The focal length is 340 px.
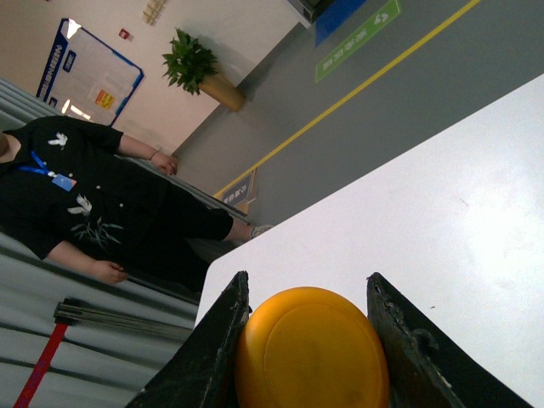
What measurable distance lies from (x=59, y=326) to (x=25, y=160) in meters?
0.758

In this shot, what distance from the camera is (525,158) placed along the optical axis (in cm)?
36.9

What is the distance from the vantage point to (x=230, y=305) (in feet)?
0.269

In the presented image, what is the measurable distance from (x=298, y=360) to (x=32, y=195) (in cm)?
146.8

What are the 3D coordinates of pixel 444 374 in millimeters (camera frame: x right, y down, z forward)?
(32, 31, 62)

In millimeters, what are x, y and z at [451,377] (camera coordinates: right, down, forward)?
(33, 31, 61)

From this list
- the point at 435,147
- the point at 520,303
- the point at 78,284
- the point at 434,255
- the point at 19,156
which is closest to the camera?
the point at 520,303

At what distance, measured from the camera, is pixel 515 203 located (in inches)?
13.96

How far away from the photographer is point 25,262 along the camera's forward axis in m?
1.465

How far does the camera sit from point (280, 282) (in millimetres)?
609

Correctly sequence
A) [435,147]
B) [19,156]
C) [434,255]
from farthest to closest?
[19,156] > [435,147] > [434,255]

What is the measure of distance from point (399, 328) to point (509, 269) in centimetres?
32.9

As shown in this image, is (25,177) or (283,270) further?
(25,177)

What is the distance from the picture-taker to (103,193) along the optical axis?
4.516 feet

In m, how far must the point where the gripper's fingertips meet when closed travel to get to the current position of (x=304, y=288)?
0.015

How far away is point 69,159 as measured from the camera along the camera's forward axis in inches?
51.94

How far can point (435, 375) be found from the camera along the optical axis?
0.063 meters

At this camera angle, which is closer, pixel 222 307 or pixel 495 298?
pixel 222 307

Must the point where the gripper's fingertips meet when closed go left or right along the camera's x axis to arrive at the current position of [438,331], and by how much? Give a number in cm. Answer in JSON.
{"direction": "right", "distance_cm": 2.9}

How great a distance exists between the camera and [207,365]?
64 mm

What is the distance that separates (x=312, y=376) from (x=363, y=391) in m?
0.012

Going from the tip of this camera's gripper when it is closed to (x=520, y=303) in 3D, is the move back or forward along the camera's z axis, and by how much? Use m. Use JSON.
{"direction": "forward", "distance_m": 0.210}

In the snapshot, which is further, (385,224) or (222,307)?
(385,224)

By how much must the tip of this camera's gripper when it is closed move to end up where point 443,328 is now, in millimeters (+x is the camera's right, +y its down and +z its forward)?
(171, 104, 252)

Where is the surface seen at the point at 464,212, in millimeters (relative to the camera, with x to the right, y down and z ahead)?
(226, 5, 395)

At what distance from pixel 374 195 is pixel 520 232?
214mm

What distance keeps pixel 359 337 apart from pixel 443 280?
34.8cm
